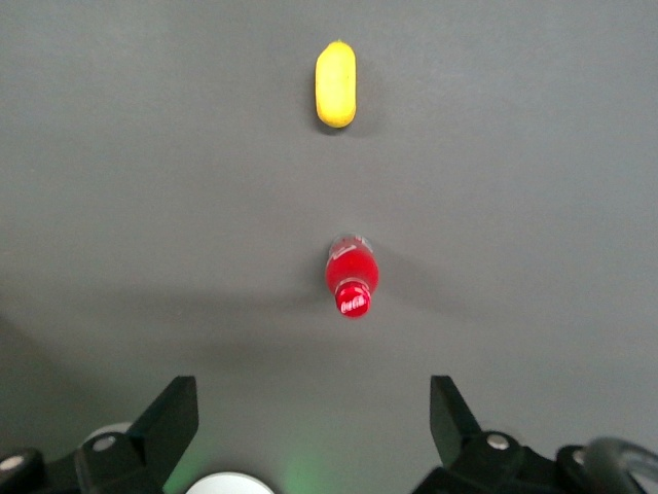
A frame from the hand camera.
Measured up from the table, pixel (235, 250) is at 0.0 cm.
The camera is 47.8 cm above the table.
